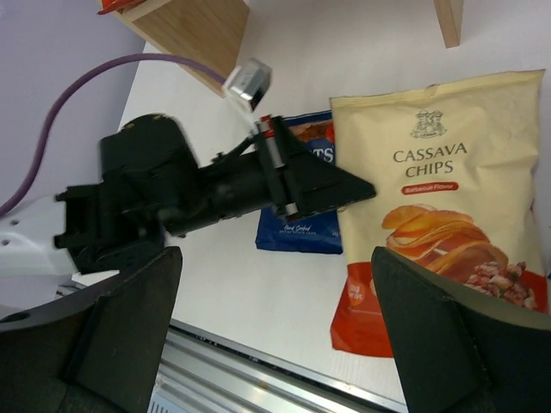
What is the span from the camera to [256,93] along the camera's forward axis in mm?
315

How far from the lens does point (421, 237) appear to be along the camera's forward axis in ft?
1.040

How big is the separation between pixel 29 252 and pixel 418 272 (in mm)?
310

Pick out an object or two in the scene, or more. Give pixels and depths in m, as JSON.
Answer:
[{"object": "bag", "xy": [448, 198], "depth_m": 0.317}]

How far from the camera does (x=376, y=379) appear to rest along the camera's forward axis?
0.347 meters

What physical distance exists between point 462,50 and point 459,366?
42.3 cm

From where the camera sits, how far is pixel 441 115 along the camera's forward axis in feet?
1.115

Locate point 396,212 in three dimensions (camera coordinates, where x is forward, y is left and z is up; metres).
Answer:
(0.341, -0.119, -0.002)

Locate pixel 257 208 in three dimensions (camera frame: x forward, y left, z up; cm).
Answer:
(32.3, 2.0, 0.1)

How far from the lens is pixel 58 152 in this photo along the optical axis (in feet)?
2.549

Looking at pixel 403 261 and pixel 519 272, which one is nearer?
pixel 403 261

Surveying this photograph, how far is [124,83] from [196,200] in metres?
0.773

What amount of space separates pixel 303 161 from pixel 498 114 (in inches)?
7.55

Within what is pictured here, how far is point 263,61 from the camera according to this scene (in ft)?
1.946

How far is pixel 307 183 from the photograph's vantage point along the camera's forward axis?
0.315m

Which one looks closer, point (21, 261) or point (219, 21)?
point (21, 261)

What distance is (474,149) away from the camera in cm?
31.8

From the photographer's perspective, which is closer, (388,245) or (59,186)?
(388,245)
